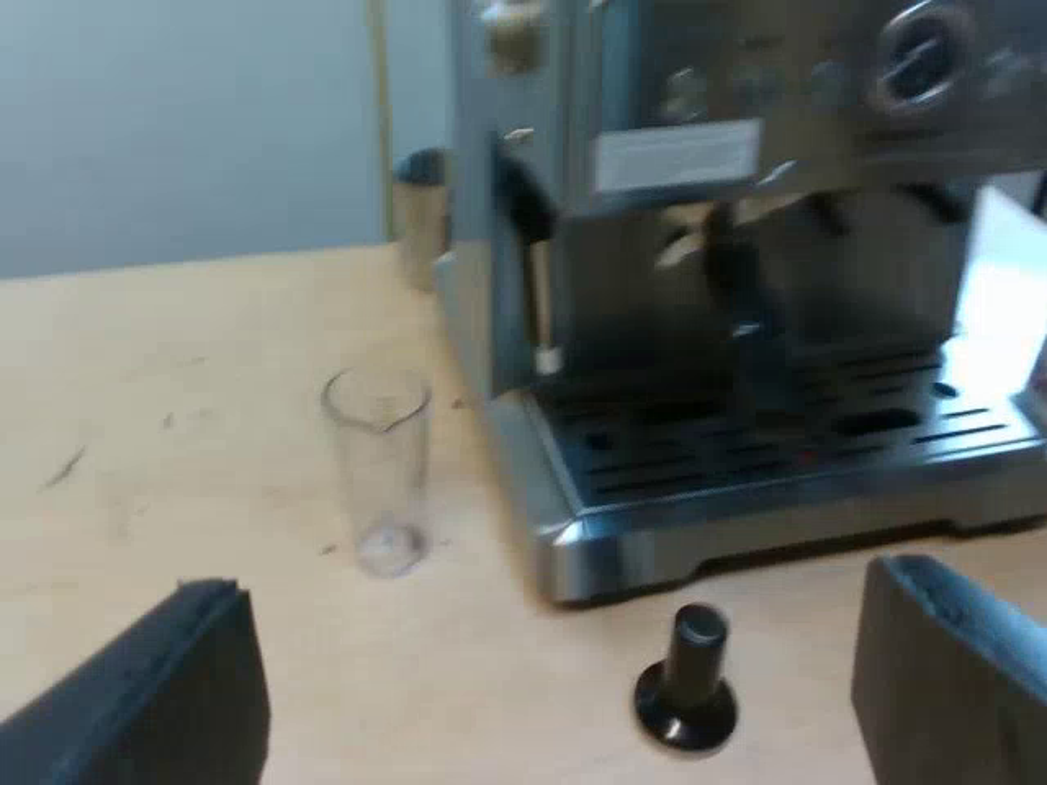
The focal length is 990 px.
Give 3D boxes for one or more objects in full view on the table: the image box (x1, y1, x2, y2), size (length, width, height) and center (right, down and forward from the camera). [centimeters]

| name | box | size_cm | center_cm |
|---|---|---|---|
| black tamper | [633, 605, 738, 752] | [4.7, 3.3, 6.7] | [7.6, 13.1, 45.1] |
| clear glass cup | [322, 370, 430, 577] | [5.0, 4.8, 11.2] | [-7.4, 4.7, 52.0] |

